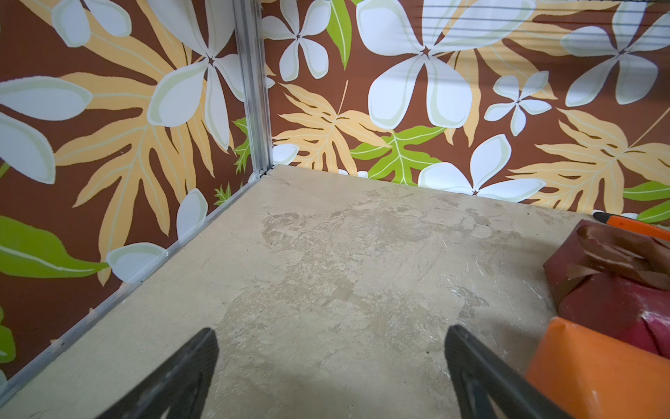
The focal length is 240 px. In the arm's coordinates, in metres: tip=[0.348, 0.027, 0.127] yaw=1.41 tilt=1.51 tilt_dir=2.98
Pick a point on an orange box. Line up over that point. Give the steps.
Orange box: pixel (603, 379)
Spot straight below the gripper: below the picture
Offset right in the picture ≈ 0.147 m
Offset up in the picture ≈ 0.008 m
Picture right, in the arm's axes = (cos(yaw), sin(yaw)) = (cos(1.41), sin(1.41)) = (0.160, 0.987)
Picture up, in the arm's axes = (-sin(yaw), cos(yaw)) = (-0.987, 0.160)
Move = offset right × picture right + offset up × picture up = 0.147 × (0.160, 0.987) + 0.008 × (-0.987, 0.160) = (0.016, 0.146) m
Goal = tip + move = (0.348, 0.027) + (0.016, 0.146) = (0.364, 0.173) m
Distance to move = √(0.016² + 0.146²) = 0.147 m
Lined up before the move (within 0.02 m)? 0.147 ≥ 0.02, so no
